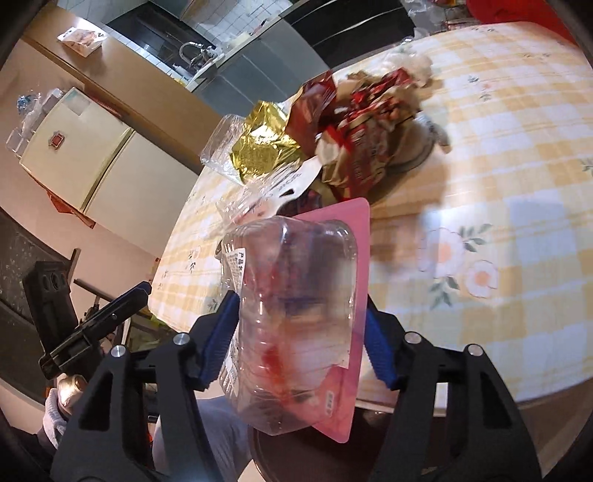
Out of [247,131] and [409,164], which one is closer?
[409,164]

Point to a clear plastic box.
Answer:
(297,297)

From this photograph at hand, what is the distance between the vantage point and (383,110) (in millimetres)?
146

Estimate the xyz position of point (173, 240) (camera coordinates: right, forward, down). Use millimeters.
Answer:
(-369, 611, 8)

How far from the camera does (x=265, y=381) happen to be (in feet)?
0.288

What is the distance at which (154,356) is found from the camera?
0.064 metres

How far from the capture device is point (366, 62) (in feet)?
1.207

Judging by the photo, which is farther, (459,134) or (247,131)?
(247,131)

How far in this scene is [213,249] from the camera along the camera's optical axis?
381 millimetres

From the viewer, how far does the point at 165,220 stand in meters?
0.977

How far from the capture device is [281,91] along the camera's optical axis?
5.332ft

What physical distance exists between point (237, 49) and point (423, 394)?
6.532ft

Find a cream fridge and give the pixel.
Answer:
(93,167)

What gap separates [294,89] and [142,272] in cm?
193.9

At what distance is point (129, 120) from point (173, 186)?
1.443ft

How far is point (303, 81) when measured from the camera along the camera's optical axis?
181.4 cm

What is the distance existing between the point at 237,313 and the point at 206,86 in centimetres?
152.1

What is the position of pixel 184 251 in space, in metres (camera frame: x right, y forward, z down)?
(-0.265, 0.490, 0.033)
